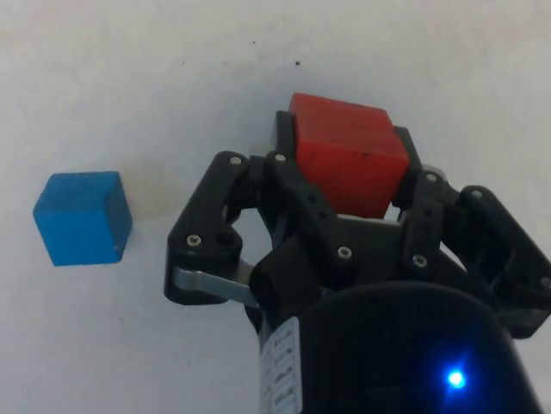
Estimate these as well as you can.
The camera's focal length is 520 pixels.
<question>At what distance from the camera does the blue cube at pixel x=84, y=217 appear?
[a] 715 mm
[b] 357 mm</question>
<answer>[b]</answer>
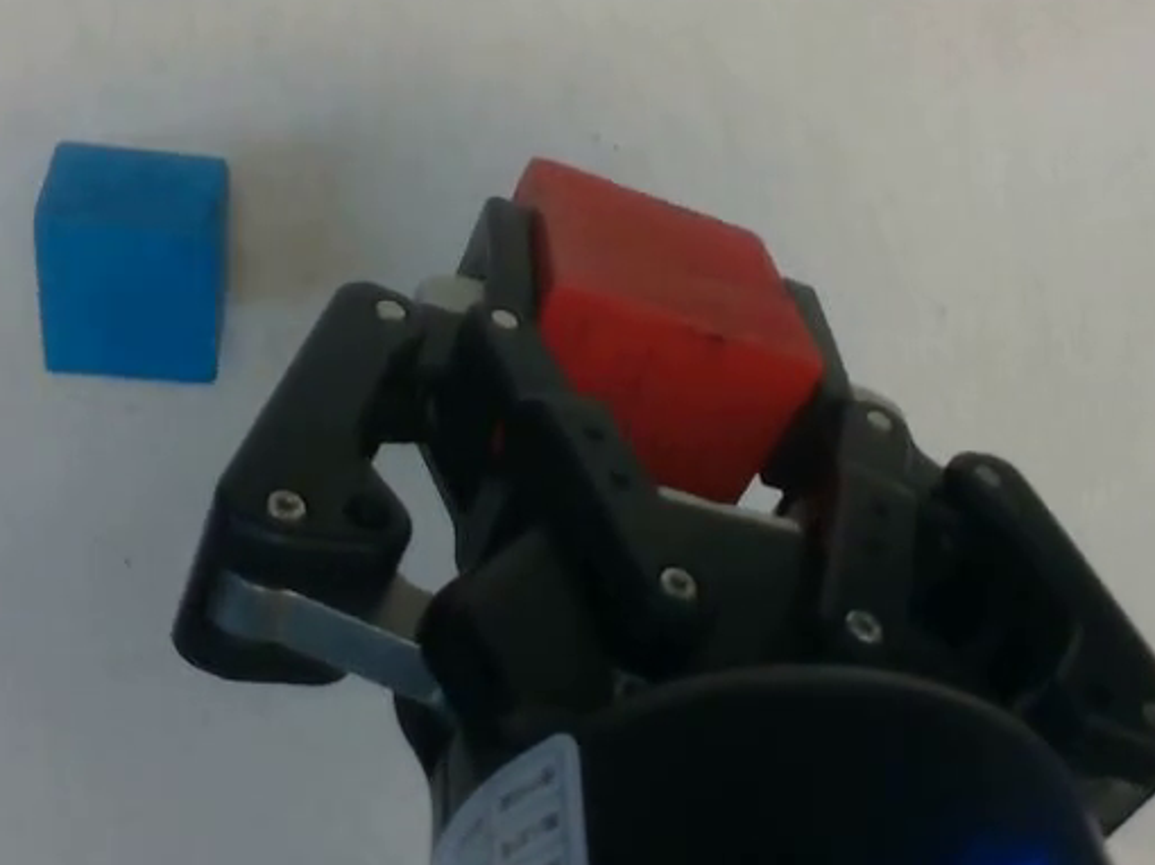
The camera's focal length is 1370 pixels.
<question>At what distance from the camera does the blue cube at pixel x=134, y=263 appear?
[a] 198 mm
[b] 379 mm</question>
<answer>[b]</answer>
